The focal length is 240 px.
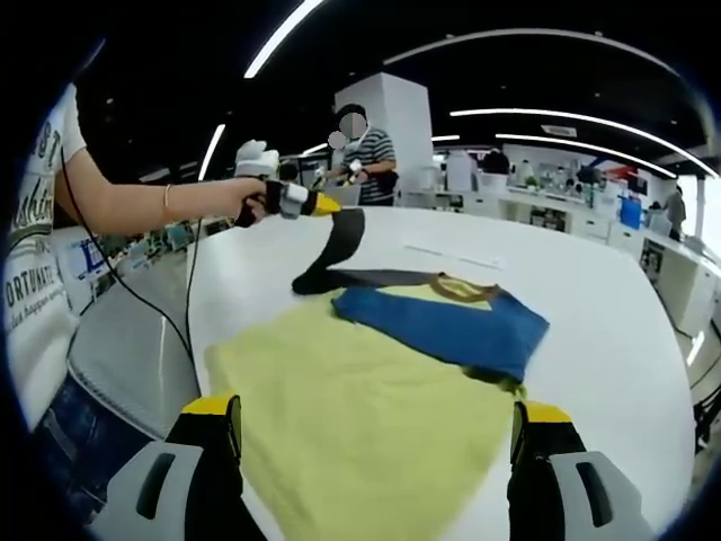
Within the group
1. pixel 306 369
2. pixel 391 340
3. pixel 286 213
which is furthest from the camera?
pixel 286 213

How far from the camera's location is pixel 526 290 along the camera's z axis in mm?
380

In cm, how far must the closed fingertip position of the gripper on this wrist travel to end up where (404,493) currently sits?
9.6

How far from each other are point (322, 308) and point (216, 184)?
0.835 ft

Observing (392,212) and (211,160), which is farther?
(211,160)

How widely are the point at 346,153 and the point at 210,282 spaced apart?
1.46 m

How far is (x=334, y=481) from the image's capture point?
0.14 m

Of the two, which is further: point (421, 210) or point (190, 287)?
point (421, 210)

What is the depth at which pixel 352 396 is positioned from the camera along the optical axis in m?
0.22

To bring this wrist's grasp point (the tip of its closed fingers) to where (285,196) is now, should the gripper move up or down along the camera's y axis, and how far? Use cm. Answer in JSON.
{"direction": "up", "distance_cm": 19.3}

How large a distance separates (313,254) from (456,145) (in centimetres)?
568.0

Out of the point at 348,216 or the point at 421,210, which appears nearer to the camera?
the point at 348,216

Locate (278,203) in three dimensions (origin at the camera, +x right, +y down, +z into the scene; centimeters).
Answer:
(-14.0, -13.0, 32.0)

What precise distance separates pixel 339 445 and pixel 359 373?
3.59 inches

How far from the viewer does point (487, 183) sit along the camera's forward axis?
6.959 feet

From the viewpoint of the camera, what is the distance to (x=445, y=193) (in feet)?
8.02

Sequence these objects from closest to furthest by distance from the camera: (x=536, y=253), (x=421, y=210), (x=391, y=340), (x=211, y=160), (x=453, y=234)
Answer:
(x=391, y=340)
(x=536, y=253)
(x=453, y=234)
(x=421, y=210)
(x=211, y=160)

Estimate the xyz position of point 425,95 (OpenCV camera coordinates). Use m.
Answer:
(0.810, -3.037, 2.718)

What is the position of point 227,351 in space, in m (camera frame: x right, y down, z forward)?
(-0.213, 0.088, 0.294)

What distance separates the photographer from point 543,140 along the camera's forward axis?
3.86 metres

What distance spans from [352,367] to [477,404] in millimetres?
142

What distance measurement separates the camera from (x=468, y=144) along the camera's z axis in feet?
15.22

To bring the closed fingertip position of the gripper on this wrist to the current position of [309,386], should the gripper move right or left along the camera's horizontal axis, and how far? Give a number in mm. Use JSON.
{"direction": "left", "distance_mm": 81}

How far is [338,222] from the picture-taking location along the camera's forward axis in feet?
1.23

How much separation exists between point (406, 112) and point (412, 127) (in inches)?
10.12

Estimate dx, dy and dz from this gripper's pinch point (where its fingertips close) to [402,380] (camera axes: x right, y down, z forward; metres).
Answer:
(0.020, 0.039, 0.111)

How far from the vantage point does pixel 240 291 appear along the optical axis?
49.2 cm
